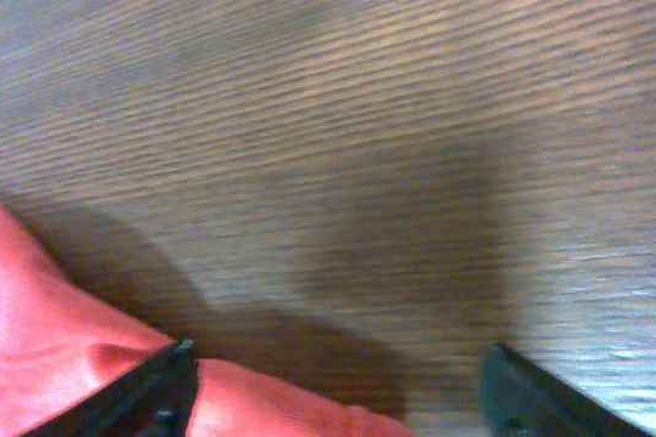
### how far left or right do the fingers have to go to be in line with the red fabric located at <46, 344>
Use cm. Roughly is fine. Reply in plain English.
The left-right offset of the red fabric located at <46, 344> with respect to the end effector is 9 cm to the left.

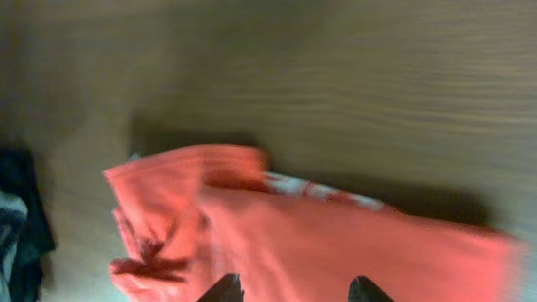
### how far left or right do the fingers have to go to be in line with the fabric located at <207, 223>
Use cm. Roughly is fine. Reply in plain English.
The left-right offset of the fabric located at <207, 223> with respect to the end effector is 8 cm to the left.

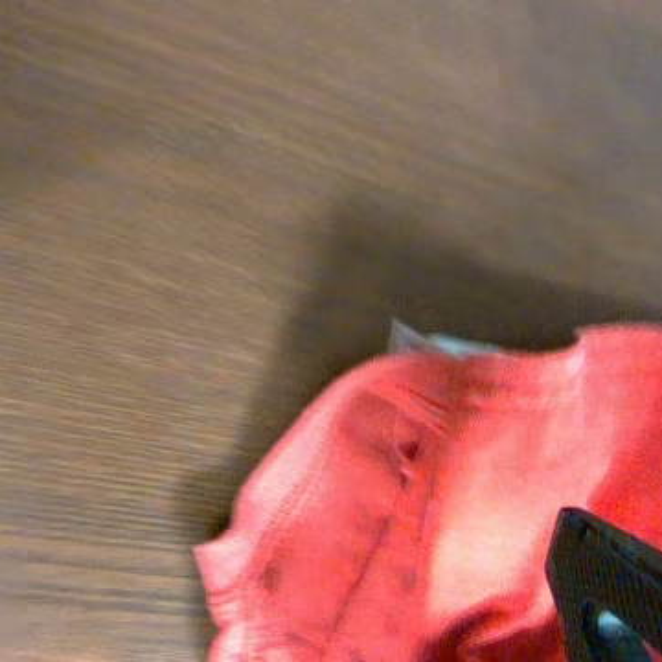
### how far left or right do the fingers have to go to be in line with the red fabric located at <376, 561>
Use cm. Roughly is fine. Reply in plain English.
The left-right offset of the red fabric located at <376, 561> with respect to the end effector is 4 cm to the right.

